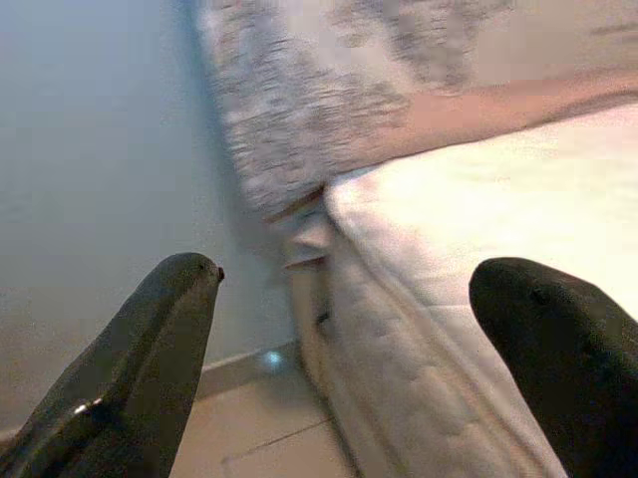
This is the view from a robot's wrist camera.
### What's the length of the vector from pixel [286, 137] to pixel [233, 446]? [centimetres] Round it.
~67 centimetres

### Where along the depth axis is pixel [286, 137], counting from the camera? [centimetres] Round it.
~55 centimetres

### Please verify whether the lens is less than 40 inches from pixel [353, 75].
yes

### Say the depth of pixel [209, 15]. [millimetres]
~534 millimetres

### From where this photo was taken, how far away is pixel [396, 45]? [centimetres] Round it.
~58 centimetres

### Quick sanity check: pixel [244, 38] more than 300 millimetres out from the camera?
yes

